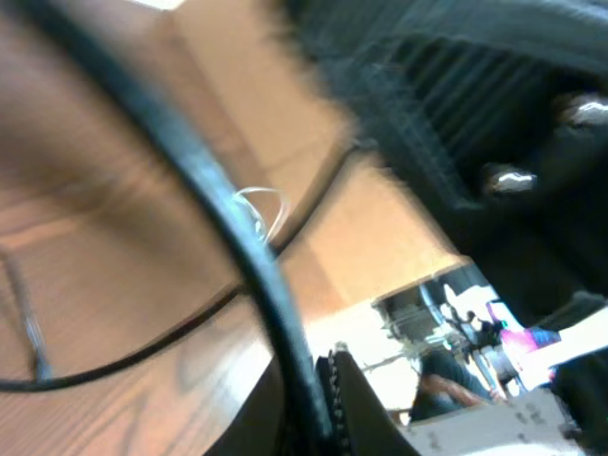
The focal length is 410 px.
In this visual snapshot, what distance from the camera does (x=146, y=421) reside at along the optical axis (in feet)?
1.386

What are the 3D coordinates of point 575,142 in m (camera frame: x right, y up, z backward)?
(0.060, 0.019, -0.089)

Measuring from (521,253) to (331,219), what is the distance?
0.889m

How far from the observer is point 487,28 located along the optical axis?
0.068m

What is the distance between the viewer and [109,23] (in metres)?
0.702

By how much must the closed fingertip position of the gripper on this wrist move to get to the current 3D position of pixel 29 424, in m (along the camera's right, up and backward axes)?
(-0.221, -0.124, -0.236)

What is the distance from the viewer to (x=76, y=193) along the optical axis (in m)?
0.479

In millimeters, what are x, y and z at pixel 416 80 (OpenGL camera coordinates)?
(20, 27, -74)

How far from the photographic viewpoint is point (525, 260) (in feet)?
0.346

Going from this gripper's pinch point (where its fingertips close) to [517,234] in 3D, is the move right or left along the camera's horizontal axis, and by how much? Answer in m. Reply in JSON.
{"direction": "right", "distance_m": 0.055}

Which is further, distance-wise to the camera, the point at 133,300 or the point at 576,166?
the point at 133,300

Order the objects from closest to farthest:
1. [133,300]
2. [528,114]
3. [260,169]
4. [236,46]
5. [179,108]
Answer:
[528,114]
[133,300]
[179,108]
[236,46]
[260,169]

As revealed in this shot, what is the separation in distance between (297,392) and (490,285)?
6.6cm

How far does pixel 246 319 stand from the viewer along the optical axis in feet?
2.157

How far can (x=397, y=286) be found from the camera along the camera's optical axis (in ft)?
3.358

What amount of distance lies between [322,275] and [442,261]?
0.960 ft

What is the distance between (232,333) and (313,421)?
56.7 centimetres

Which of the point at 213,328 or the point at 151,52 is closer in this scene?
the point at 213,328

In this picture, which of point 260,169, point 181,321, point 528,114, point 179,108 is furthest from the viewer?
point 260,169

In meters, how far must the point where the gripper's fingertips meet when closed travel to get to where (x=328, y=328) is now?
0.841

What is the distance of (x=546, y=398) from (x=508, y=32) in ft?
1.365

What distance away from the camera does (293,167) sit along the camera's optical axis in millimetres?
967

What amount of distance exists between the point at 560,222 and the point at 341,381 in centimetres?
7.2

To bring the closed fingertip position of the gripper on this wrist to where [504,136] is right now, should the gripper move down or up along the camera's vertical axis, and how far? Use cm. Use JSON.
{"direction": "up", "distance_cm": 5.4}

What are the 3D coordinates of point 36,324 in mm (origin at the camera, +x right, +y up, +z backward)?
(-240, -87, -371)

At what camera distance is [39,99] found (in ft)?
1.618
